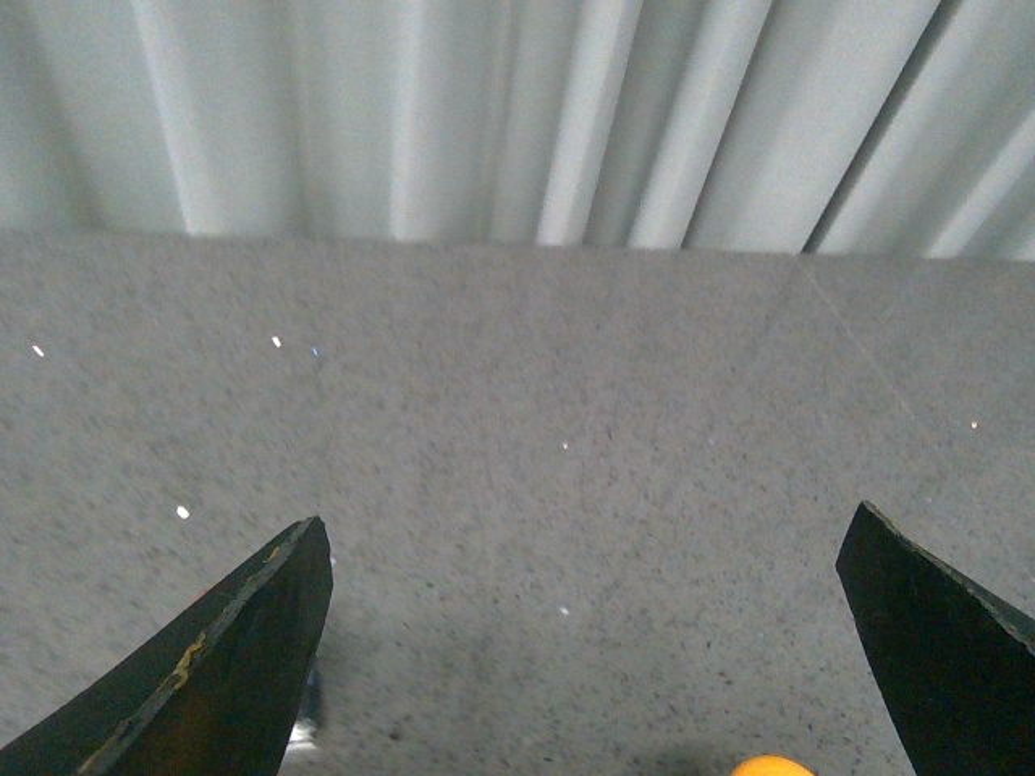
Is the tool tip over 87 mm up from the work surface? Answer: yes
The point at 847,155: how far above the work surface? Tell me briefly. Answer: Its height is 98 mm.
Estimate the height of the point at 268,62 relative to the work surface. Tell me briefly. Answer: Its height is 126 mm.
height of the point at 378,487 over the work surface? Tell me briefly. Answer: Its height is 0 mm.
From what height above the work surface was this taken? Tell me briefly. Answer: It's 277 mm up.
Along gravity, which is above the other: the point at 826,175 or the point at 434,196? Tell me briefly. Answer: It's the point at 826,175.
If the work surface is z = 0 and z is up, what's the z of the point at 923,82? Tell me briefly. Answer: Its height is 158 mm.
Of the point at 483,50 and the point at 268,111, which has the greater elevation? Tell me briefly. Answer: The point at 483,50 is higher.
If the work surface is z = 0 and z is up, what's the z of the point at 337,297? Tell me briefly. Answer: It's 0 mm up.
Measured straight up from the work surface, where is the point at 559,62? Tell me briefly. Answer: Its height is 138 mm.
